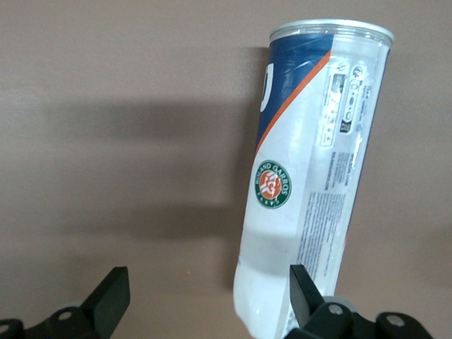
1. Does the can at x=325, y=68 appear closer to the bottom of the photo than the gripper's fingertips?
no
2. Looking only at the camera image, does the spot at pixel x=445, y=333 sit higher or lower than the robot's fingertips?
lower
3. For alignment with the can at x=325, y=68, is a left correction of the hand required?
no
